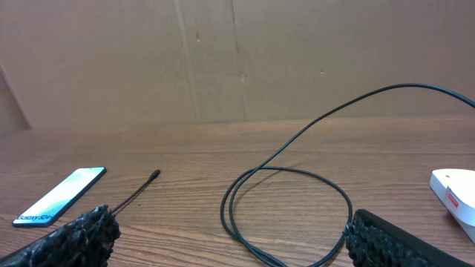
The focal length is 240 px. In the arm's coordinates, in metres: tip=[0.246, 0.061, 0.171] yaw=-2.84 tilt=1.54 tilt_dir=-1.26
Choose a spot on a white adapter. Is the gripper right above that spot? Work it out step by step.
White adapter: at (461, 196)
Spot straight below the gripper: below the picture
Offset right in the picture ≈ 0.226 m
Offset up in the picture ≈ 0.135 m
Picture right, in the arm's axes = (cos(yaw), sin(yaw)) = (cos(-2.84), sin(-2.84)) = (-0.955, -0.297)
Picture up, in the arm's axes = (-sin(yaw), cos(yaw)) = (0.297, -0.955)
Move = offset right × picture right + offset up × picture up = 0.226 × (-0.955, -0.297) + 0.135 × (0.297, -0.955) = (-0.176, -0.196) m
Goal = tip + move = (0.246, 0.061) + (-0.176, -0.196) = (0.070, -0.135) m
Distance to move = √((-0.176)² + (-0.196)²) = 0.263 m
Lined up (within 0.02 m)? 0.263 ≥ 0.02, so no
